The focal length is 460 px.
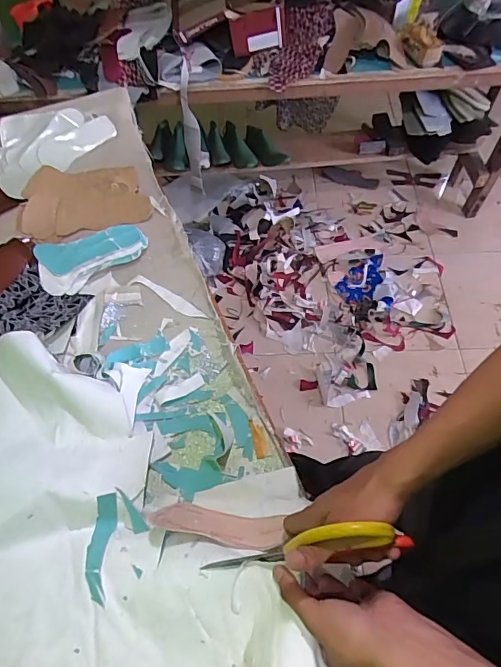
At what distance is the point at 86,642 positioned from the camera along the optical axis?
1.647 ft

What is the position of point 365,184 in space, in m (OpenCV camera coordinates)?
(0.481, -0.624, 1.911)

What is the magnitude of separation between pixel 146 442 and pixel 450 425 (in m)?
0.38

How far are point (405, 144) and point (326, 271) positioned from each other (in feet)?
1.73

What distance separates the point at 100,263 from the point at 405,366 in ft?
3.58

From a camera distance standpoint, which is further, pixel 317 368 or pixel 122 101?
pixel 317 368

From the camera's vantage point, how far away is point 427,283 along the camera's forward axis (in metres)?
1.66

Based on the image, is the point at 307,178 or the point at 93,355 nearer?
the point at 93,355

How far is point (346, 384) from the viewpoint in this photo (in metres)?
1.47

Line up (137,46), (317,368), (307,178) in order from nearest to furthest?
1. (137,46)
2. (317,368)
3. (307,178)

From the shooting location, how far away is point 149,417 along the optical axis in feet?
2.05

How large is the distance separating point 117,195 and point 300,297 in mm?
927

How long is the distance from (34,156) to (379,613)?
2.966ft

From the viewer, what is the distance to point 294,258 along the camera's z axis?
1.71m

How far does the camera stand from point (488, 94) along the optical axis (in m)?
1.54

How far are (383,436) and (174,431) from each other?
3.046ft

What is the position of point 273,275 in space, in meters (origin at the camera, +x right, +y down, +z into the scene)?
(0.085, -0.210, 1.666)

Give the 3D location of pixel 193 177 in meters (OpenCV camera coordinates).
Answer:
(-0.184, -0.504, 1.474)

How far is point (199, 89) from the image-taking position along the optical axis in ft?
3.92

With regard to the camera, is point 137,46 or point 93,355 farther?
point 137,46

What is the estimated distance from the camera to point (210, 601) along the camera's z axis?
1.558 ft

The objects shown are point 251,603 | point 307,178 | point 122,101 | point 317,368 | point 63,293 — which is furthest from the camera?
point 307,178

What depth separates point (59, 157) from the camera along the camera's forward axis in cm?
88.2
